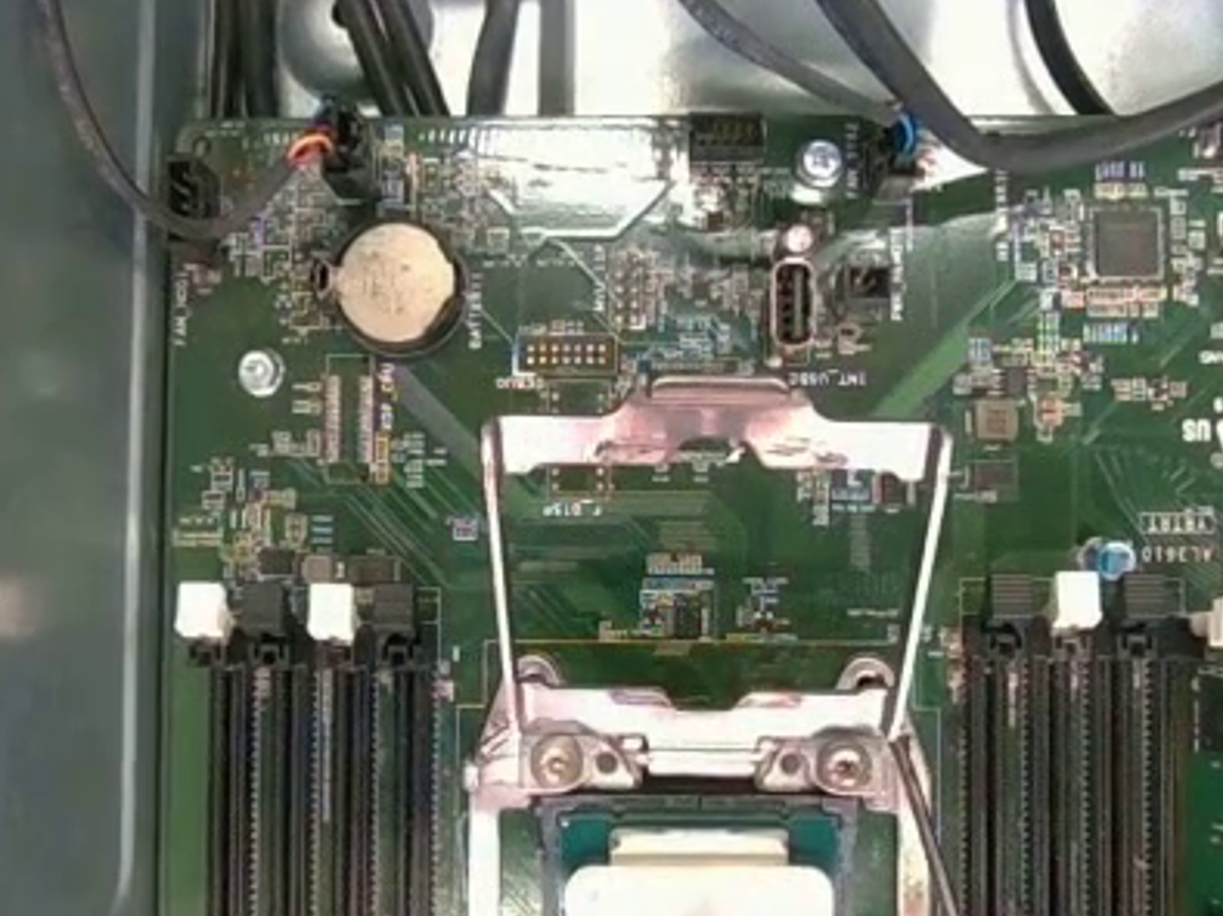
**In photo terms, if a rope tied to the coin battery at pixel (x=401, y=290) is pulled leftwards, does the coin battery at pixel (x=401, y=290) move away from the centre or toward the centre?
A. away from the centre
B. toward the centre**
A

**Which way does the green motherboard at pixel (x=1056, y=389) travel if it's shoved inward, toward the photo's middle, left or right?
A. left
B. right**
A

